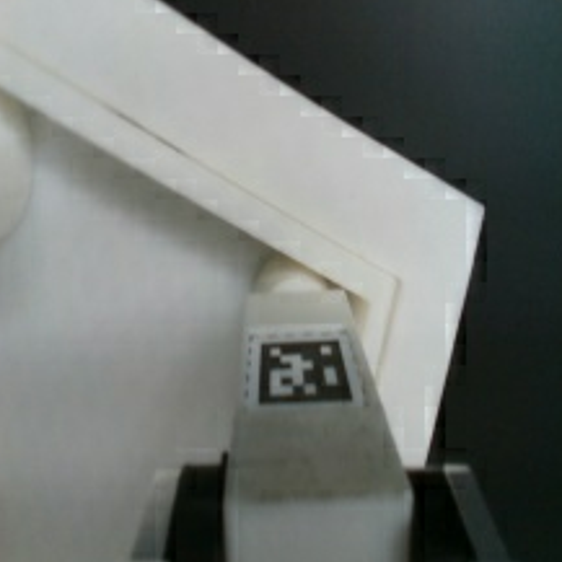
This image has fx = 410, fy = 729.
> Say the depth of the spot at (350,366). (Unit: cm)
about 8.9 cm
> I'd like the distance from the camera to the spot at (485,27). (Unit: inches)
about 5.9 in
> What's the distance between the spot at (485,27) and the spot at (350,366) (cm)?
about 10.7 cm
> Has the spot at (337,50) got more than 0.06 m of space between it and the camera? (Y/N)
Y
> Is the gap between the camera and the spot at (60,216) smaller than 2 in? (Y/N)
N
